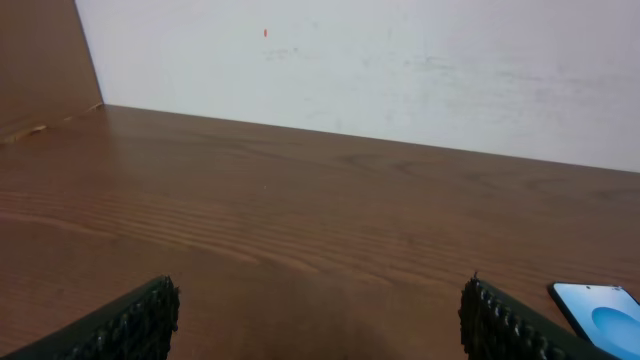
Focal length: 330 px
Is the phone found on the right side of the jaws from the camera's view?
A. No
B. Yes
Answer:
B
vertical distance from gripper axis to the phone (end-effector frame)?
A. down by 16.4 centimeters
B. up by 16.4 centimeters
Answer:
A
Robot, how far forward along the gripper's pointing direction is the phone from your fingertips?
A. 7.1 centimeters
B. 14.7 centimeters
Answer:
B
